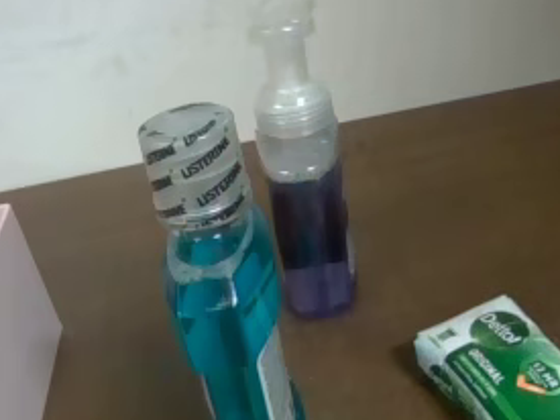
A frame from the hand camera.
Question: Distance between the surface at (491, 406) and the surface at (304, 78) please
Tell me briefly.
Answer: approx 17.9 cm

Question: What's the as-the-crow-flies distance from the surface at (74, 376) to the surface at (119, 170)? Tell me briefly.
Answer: 27.6 cm

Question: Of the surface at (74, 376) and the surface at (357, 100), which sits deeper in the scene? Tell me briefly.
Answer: The surface at (357, 100) is more distant.

